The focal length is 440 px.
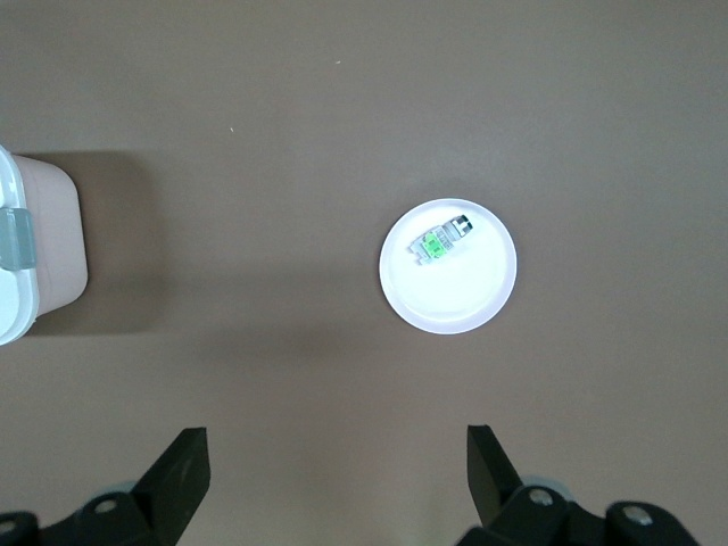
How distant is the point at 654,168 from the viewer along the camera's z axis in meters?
0.581

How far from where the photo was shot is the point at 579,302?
609mm

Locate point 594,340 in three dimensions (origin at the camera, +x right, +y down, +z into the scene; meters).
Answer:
(0.321, 0.093, 0.616)

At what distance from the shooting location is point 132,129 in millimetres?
594

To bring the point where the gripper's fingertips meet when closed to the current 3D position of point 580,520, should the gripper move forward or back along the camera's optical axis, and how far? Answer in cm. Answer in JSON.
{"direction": "back", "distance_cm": 6.2}

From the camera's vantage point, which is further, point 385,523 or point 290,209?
point 385,523

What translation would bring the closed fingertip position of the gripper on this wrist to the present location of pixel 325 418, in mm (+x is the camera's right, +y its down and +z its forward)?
(-49, 150, 481)

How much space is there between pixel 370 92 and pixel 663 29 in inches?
15.04

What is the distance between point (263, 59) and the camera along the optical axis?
57.7 cm

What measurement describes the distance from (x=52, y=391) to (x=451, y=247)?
62.1cm

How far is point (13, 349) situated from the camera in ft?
2.113

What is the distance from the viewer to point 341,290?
61.8 centimetres

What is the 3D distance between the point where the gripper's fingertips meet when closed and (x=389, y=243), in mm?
444

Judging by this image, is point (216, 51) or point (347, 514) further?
point (347, 514)

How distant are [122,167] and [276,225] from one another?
22.8cm

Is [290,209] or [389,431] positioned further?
[389,431]

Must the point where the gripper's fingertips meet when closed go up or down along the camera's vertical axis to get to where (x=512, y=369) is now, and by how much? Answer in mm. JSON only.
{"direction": "down", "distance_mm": 75}

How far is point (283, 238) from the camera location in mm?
610

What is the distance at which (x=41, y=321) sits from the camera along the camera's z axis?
0.636 meters

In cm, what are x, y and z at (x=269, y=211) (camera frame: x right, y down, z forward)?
(-13.4, -8.8, 60.5)

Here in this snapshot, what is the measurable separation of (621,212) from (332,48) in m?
0.443

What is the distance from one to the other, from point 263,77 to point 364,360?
16.09 inches

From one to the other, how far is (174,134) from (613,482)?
0.802 metres

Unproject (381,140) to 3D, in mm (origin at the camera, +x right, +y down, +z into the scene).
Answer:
(20, -179, 587)

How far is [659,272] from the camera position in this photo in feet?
1.970
